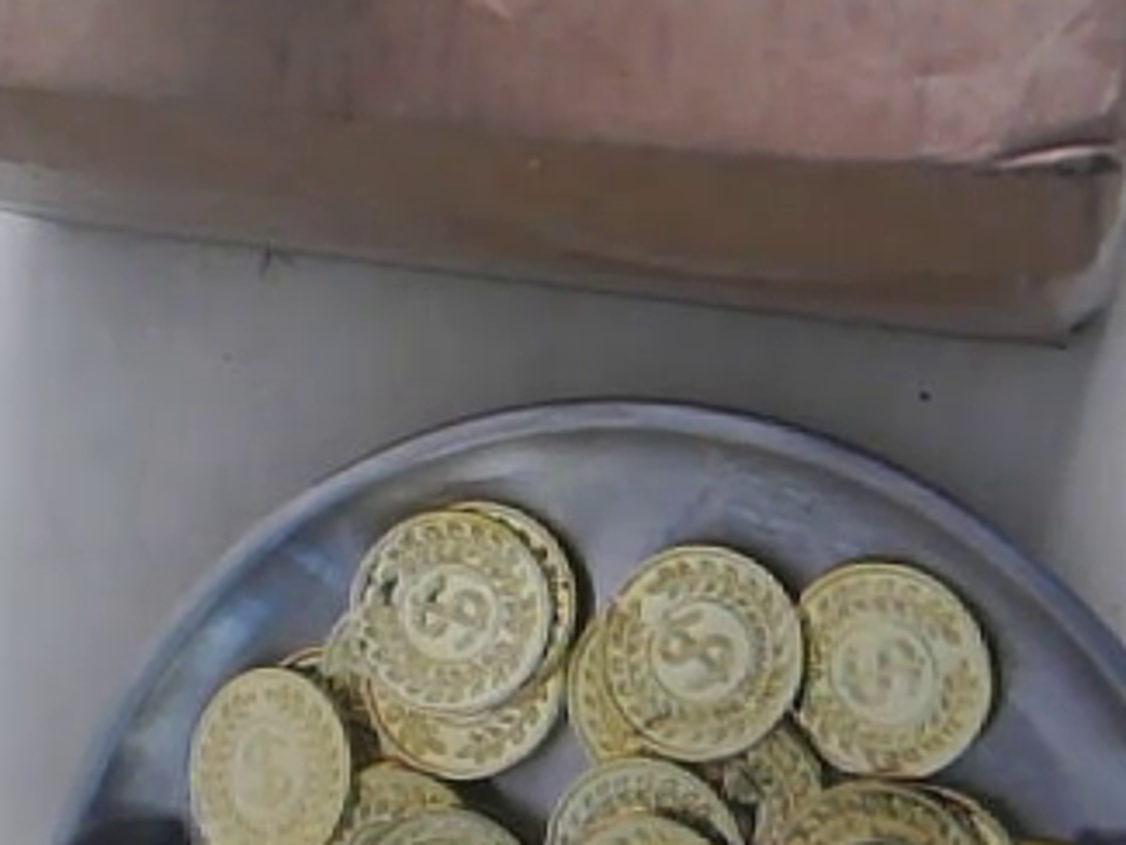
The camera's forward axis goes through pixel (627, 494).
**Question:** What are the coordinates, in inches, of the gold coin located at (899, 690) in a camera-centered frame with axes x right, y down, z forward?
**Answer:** (1.7, 1.2, 10.4)

